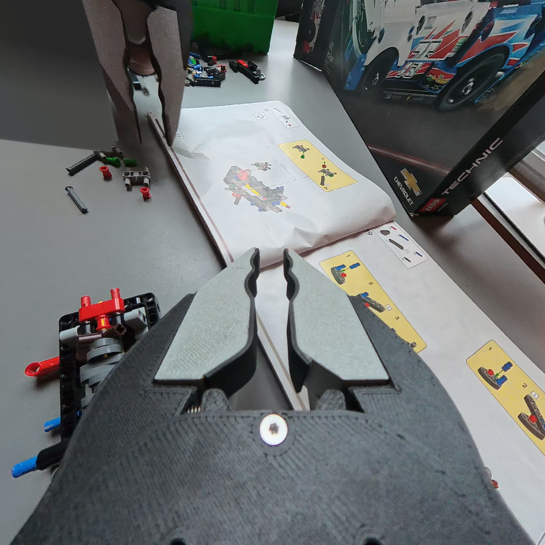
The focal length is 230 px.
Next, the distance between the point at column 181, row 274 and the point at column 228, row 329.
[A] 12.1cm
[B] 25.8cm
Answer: A
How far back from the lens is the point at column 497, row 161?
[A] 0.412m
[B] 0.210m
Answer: B
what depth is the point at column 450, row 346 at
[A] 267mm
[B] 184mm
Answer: B
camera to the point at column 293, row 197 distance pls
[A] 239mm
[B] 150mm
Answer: A
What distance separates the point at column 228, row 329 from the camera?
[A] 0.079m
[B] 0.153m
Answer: A
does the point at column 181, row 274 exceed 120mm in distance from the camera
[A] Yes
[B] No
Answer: A
